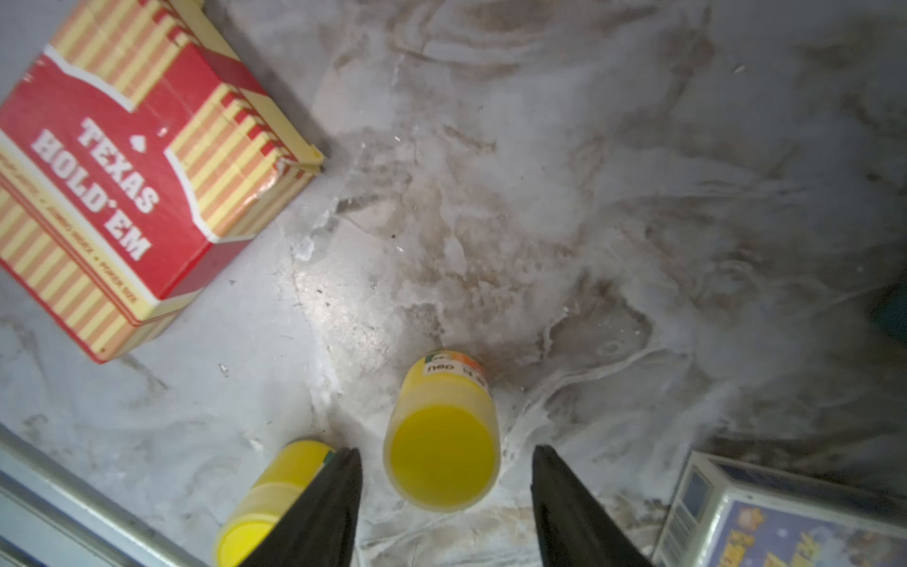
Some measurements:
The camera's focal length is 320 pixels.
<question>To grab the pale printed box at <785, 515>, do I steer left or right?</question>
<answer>right</answer>
